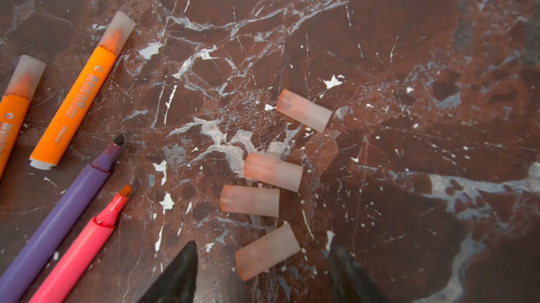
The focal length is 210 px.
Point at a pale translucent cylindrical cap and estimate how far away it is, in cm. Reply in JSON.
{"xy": [275, 247], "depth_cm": 12.0}
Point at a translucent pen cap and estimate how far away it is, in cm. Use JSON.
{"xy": [116, 35], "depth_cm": 18.1}
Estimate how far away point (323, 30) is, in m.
0.17
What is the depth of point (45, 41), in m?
0.20
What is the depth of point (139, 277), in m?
0.13
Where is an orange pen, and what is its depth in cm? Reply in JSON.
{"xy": [45, 156], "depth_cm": 15.3}
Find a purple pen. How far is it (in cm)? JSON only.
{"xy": [12, 284], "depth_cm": 13.0}
